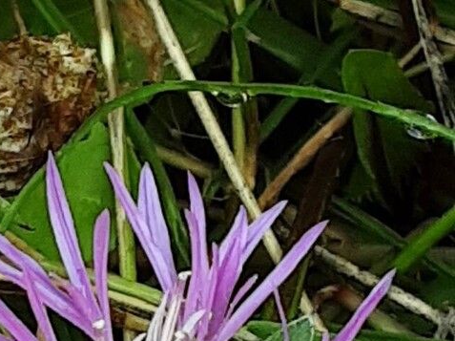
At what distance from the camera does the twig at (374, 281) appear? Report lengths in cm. 20.3 centimeters
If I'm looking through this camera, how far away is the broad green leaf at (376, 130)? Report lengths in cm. 21.0 centimeters
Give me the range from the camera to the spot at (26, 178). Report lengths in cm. 18.8 centimeters
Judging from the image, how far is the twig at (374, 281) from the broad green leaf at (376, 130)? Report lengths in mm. 16 millimeters
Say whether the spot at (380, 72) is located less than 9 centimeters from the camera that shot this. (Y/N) N
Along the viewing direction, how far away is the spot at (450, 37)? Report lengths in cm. 20.8 centimeters
